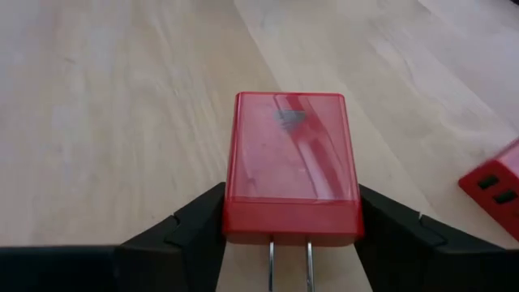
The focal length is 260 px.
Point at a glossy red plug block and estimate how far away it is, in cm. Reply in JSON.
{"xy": [292, 165], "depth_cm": 9.0}
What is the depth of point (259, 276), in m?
0.111
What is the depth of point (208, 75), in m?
0.178
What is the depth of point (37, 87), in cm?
15.8
